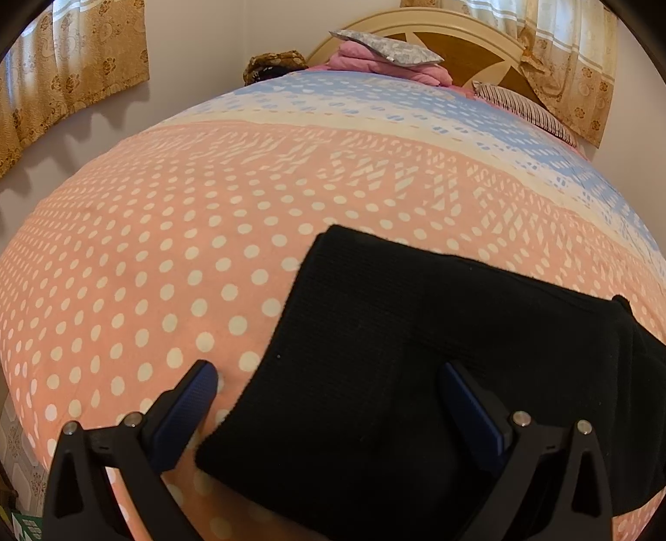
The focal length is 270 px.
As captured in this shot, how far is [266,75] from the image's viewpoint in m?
1.181

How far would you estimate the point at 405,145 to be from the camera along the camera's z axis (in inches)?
10.81

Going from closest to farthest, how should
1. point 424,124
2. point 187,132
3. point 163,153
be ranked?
1. point 163,153
2. point 187,132
3. point 424,124

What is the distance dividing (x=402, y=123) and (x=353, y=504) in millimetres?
419

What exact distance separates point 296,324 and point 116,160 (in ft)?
1.193

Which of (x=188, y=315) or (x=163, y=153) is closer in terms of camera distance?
(x=188, y=315)

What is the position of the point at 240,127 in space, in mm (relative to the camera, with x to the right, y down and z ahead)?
(-119, -190, 298)

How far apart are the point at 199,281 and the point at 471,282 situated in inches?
5.68

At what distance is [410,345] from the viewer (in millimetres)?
112

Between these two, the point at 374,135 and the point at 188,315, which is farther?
the point at 374,135

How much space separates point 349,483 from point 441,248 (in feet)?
0.462

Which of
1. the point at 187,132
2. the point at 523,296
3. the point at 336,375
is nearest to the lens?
the point at 336,375

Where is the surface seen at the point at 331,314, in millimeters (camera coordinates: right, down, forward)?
(0, 20, 117)

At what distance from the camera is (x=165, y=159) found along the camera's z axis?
231 millimetres

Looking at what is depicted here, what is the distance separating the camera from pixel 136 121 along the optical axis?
34.22 inches

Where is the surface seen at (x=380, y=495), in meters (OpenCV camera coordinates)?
(0.019, 0.083, 0.071)

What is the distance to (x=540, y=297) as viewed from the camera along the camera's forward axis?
12.6cm

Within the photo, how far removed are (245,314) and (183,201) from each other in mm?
118

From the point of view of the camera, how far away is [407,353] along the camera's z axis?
0.359 feet

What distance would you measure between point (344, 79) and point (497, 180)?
707mm

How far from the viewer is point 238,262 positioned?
13.6 centimetres

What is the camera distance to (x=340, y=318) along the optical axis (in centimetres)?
11.6

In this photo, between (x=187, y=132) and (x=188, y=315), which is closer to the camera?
(x=188, y=315)
